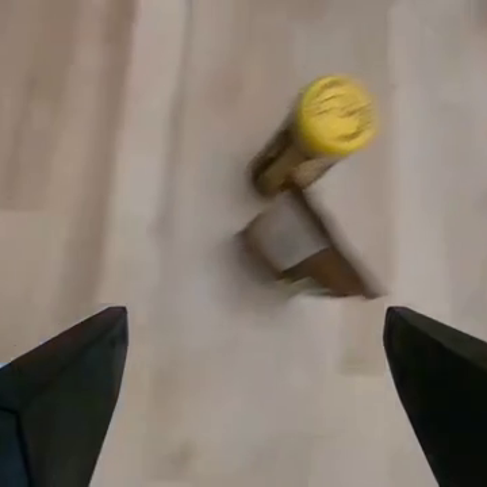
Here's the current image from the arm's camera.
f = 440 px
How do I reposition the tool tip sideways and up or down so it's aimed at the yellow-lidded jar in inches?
2.2 inches to the right, 1.2 inches up
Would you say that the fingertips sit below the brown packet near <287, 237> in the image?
yes
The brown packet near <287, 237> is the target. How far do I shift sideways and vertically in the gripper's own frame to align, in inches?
1.3 inches to the right, 1.3 inches down
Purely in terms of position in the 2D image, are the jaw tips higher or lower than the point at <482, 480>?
higher
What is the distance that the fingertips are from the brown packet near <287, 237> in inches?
6.3 inches
